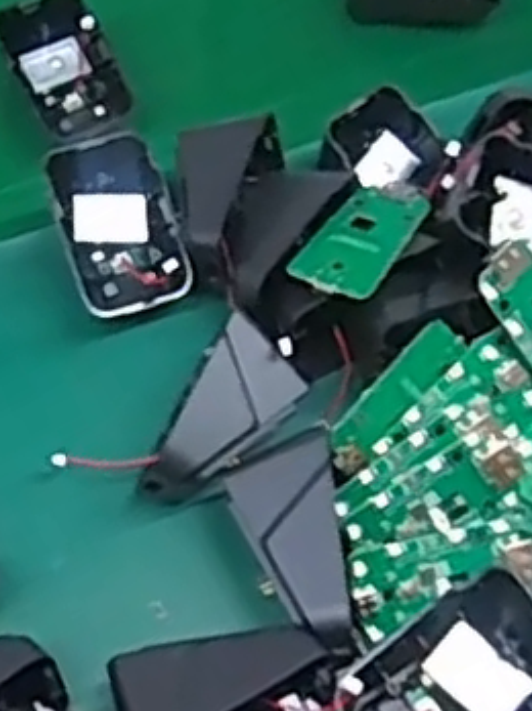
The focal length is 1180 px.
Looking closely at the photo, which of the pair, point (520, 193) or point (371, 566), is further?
point (520, 193)

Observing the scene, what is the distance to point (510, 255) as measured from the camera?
1.395 ft

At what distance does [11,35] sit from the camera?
1.641 feet

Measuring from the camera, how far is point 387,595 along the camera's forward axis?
0.411 meters

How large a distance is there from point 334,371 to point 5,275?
0.445 feet

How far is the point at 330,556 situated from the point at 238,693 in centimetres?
5.1

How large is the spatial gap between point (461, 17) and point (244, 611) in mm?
301

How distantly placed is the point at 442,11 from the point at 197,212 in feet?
0.602

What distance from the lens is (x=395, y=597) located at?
0.412 m

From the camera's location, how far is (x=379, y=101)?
19.02 inches

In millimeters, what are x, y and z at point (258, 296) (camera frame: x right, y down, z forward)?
(-3, -22, 433)

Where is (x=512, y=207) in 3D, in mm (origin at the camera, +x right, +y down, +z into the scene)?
(93, -57, 458)

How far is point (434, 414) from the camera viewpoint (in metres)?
0.425

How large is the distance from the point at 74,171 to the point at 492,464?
189mm

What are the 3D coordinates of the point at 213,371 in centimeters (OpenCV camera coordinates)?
(-1.8, 0.5, 41.0)

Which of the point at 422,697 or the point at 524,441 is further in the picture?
the point at 524,441

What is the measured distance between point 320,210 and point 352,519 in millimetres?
117

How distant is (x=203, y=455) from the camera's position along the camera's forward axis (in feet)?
1.308

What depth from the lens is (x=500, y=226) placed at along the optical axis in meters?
0.456

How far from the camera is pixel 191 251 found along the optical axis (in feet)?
1.475

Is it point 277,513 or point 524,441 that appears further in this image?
point 524,441
